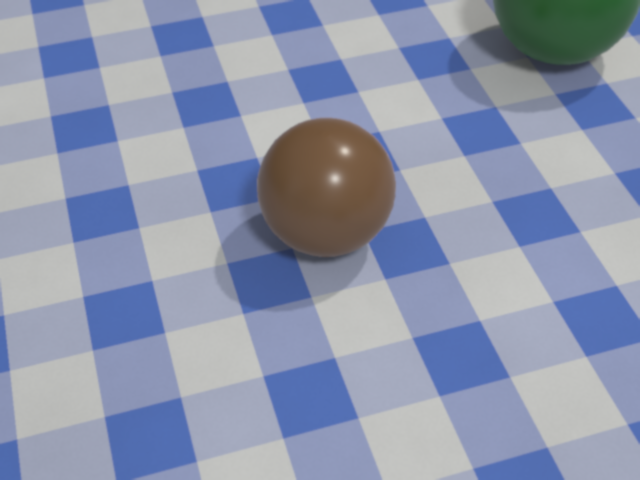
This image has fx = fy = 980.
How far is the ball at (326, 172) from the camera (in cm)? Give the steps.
Physical span ≈ 3.9 cm
Endpoints: (326, 117), (326, 256)
Span in the image = 256 − 117 = 139 px
Distance = focal length × physical span ÷ span in the image = 980 × 3.9 ÷ 139 = 27.5 cm
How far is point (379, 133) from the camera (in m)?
0.33
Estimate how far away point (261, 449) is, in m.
0.24
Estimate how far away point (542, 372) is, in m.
0.26
